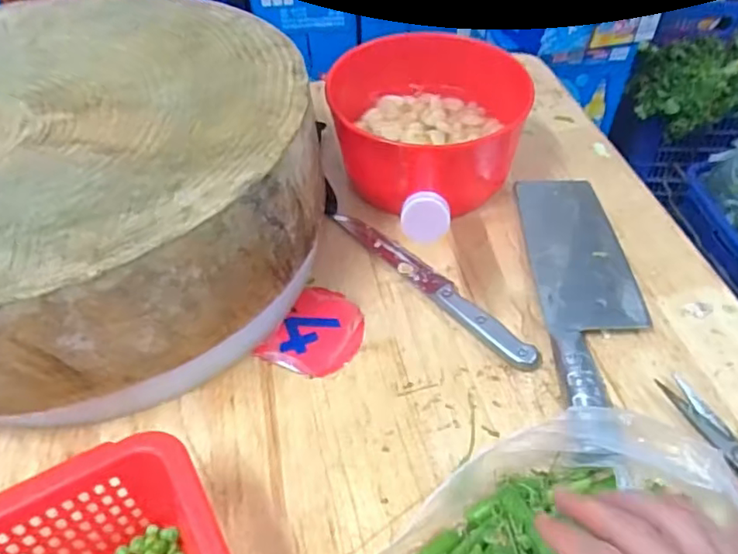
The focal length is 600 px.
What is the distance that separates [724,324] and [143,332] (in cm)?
46.5

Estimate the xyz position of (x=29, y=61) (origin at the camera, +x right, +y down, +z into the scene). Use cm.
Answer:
(-29.4, -18.7, 54.5)

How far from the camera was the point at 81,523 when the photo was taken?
15.09 inches

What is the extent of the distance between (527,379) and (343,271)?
0.637 feet

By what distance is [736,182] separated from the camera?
1.23 meters

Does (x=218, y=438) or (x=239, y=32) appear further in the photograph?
(x=239, y=32)

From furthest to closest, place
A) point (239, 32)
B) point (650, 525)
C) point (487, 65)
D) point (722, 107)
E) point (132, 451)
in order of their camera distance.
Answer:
point (722, 107)
point (487, 65)
point (239, 32)
point (132, 451)
point (650, 525)

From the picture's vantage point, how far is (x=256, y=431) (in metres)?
0.46

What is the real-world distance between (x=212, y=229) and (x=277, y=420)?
16.0 centimetres

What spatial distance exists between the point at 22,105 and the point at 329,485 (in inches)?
15.25

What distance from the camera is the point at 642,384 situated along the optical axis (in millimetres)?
465

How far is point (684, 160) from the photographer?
1409 millimetres

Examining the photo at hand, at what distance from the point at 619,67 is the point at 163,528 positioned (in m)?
1.23

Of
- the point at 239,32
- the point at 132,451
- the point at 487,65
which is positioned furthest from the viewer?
the point at 487,65

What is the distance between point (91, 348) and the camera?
40.2cm

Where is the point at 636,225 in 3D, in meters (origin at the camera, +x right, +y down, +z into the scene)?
(0.261, -0.050, 0.569)

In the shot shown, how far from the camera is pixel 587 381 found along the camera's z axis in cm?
44.7

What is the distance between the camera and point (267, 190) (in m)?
0.43

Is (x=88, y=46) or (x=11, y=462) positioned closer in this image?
(x=11, y=462)

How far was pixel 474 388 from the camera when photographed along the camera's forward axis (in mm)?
474

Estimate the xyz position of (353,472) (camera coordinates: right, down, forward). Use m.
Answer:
(-0.011, 0.141, 0.436)

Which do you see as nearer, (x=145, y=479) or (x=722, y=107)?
(x=145, y=479)

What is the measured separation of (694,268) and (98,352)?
1.646 ft
